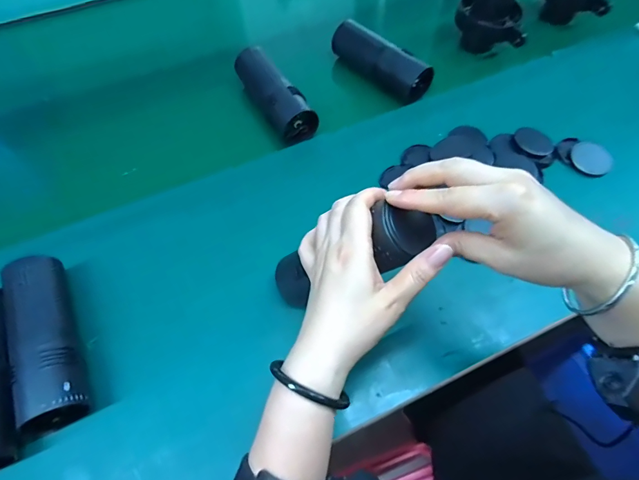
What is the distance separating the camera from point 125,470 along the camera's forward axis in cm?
34.4

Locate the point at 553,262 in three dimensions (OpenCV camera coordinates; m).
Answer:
(0.146, 0.014, 0.240)

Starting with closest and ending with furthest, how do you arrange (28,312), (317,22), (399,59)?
(28,312) → (399,59) → (317,22)

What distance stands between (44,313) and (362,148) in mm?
434

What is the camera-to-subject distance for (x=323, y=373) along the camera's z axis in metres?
0.256

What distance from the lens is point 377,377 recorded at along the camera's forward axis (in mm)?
377

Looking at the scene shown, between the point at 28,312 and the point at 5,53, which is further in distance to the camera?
the point at 5,53

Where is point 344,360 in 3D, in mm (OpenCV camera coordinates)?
(17, 80, 257)

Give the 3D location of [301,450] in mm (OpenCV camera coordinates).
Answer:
(-12, 134, 246)

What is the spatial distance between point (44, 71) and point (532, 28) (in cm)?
166.5

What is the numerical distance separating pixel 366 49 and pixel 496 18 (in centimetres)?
21.3

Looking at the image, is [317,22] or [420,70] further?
[317,22]

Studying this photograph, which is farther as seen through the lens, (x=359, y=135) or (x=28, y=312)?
(x=359, y=135)

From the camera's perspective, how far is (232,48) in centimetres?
195.9

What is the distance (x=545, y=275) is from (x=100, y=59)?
1804 mm

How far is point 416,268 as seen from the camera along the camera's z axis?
0.860 feet

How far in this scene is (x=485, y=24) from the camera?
0.582 m

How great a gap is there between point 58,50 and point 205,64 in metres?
0.571

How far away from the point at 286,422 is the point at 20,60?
5.686 ft

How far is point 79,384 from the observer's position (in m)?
0.357

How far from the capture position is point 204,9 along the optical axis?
1.766m

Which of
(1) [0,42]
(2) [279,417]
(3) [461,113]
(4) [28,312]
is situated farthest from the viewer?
(1) [0,42]

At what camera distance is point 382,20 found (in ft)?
6.501
